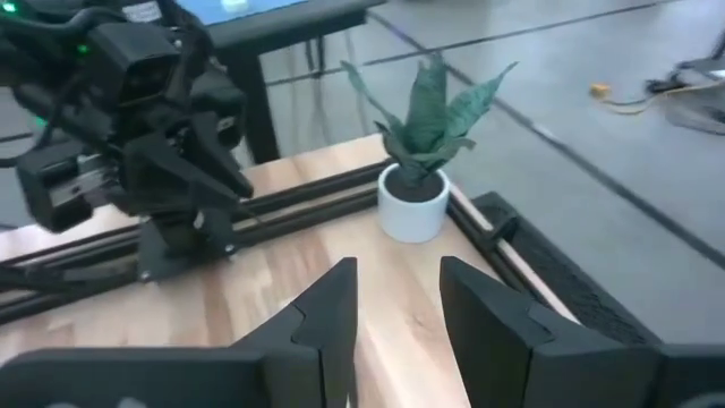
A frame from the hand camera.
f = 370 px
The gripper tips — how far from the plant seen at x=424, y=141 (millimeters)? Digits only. 340
